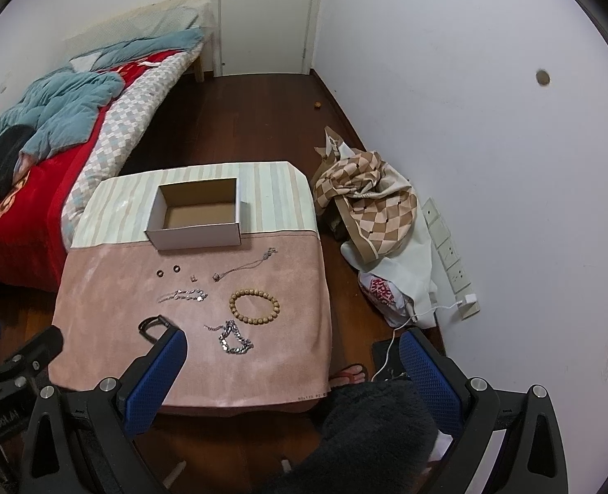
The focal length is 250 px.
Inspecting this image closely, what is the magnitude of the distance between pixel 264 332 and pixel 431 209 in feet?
2.450

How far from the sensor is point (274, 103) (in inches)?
66.21

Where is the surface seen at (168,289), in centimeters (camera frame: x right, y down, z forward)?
(-24.6, 7.7, 41.2)

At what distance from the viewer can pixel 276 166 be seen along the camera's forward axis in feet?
1.999

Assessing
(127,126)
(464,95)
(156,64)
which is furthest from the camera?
(156,64)

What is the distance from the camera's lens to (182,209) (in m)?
0.509

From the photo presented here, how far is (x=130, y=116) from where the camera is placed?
0.703 metres

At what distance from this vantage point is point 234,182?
0.496 meters

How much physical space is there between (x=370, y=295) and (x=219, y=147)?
113.0cm

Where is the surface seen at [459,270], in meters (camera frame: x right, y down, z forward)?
(0.508, 0.071, 0.715)

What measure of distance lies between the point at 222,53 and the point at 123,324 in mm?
2409

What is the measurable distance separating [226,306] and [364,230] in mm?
576

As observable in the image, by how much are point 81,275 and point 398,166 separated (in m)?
1.183

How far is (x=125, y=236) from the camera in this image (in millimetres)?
454

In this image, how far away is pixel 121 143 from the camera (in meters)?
0.635

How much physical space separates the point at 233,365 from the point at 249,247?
0.222 metres

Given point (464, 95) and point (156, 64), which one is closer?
point (464, 95)

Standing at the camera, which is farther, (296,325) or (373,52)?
(373,52)

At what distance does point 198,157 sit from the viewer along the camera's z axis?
1.254 meters

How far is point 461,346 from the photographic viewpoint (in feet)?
2.254

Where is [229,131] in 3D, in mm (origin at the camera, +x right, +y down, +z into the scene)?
(-453, -719, 1412)

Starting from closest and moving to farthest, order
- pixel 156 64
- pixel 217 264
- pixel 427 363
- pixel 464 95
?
1. pixel 427 363
2. pixel 217 264
3. pixel 464 95
4. pixel 156 64
